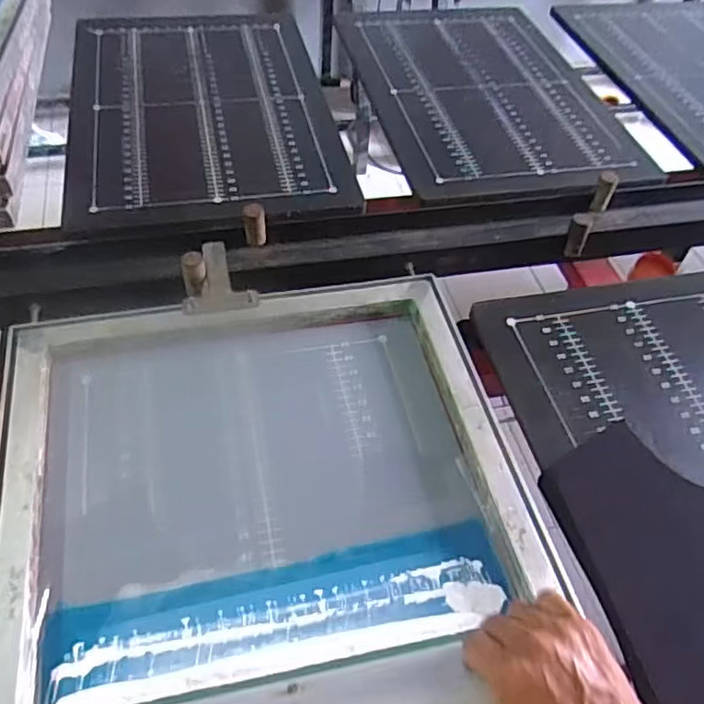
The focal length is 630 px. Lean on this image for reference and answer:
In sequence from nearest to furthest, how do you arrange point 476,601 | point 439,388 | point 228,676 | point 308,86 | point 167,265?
point 228,676
point 476,601
point 439,388
point 167,265
point 308,86

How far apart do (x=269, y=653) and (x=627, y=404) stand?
1.492 ft

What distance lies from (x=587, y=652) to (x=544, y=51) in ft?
3.592

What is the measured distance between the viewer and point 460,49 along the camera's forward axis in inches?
44.58

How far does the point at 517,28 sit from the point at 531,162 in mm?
435

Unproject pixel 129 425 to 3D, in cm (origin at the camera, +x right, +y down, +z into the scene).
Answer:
(-21.9, 7.3, 62.1)

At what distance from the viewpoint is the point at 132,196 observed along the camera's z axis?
82.7 centimetres

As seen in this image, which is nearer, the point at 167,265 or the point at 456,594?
the point at 456,594

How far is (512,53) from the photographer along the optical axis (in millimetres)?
1129

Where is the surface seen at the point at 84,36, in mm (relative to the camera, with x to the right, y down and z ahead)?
(-456, -538, 1077)

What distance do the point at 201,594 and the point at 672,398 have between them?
20.54 inches

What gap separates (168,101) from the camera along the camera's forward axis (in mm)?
967

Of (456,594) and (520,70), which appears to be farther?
(520,70)

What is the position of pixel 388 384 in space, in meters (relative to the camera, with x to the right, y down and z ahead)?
(0.039, 0.034, 0.675)

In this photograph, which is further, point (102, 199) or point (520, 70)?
point (520, 70)

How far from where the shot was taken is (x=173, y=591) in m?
0.525

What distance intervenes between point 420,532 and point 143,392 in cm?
30.9

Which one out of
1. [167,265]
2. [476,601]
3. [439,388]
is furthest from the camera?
[167,265]

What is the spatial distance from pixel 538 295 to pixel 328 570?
42.5 centimetres

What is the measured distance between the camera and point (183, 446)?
61.1cm

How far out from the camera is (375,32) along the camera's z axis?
1134 mm

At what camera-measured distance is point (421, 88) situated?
1.038 m

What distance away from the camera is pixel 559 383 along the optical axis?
69.3 cm
